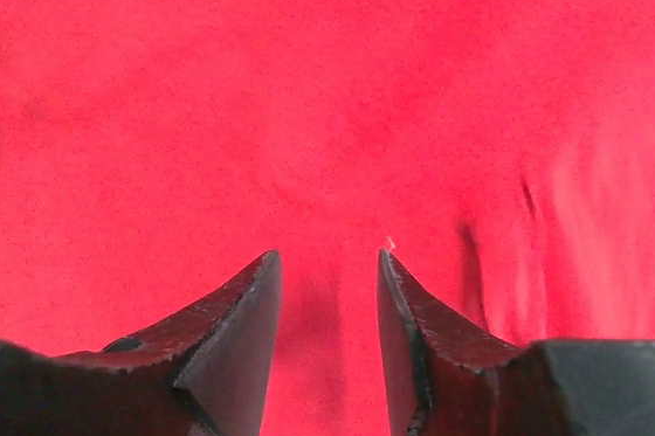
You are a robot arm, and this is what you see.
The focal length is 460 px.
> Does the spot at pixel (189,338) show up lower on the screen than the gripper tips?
yes
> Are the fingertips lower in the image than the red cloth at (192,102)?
yes
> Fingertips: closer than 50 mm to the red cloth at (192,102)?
no
